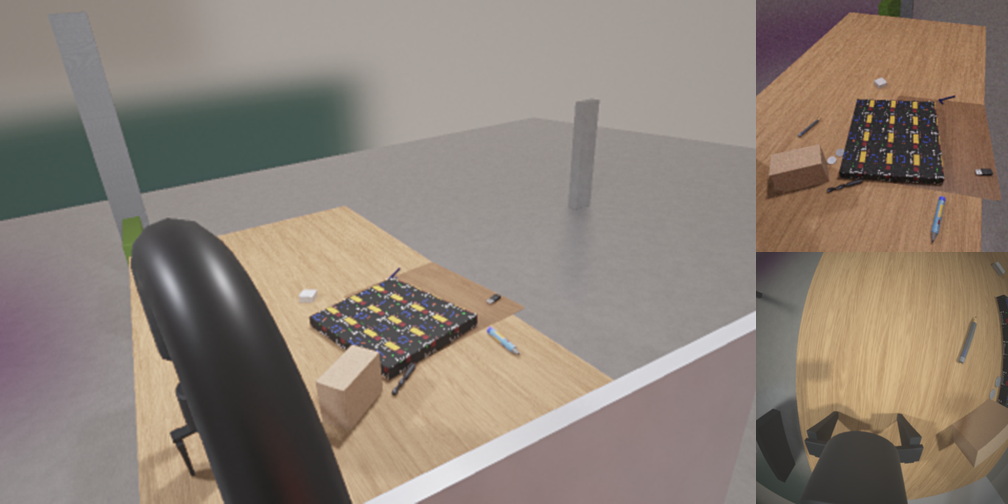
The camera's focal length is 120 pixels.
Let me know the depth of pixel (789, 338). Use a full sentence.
From the viewpoint of this photo, pixel (789, 338) is 740 mm away.
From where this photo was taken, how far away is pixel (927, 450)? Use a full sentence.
The camera's distance to pixel (927, 450) comes out to 193 mm.
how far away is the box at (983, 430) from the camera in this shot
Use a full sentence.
From where the picture was taken, the box at (983, 430) is about 130 mm away.
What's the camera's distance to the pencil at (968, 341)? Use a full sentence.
From the lens, the pencil at (968, 341) is about 146 mm away.
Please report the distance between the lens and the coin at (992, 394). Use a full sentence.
From the viewpoint of this photo, the coin at (992, 394) is 177 mm away.
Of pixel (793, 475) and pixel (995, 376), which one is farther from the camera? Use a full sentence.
Of pixel (995, 376) and pixel (793, 475), the one sitting further away is pixel (793, 475).
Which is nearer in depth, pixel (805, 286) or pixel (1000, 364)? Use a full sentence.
Between pixel (805, 286) and pixel (1000, 364), the one closer to the camera is pixel (1000, 364).
